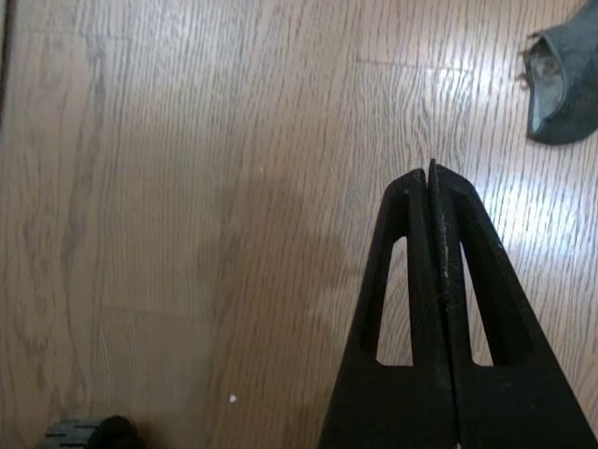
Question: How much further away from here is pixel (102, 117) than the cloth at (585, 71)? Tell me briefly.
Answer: About 157 mm.

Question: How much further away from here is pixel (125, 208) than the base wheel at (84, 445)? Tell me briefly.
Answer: About 102 mm.

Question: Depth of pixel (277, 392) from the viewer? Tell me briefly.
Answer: Roughly 632 mm from the viewpoint.

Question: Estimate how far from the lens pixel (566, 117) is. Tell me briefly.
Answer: About 534 mm from the camera.

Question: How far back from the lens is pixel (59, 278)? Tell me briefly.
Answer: Maybe 676 mm.

